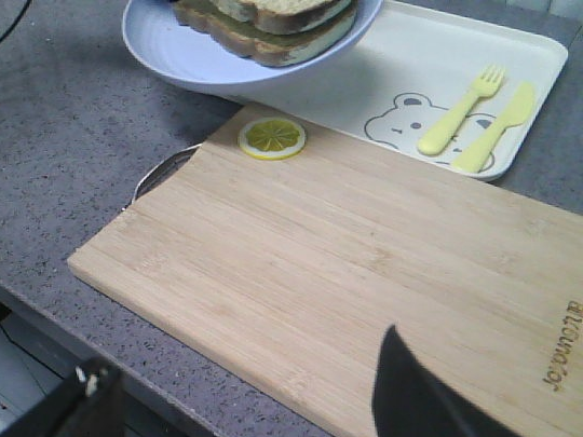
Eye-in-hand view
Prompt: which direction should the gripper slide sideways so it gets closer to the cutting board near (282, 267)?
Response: right

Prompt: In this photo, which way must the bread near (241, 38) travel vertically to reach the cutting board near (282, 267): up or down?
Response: down

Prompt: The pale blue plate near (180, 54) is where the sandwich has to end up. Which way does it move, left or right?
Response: left

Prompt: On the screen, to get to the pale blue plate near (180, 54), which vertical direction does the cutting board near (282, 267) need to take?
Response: up

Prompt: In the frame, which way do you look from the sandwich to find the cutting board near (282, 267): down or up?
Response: down

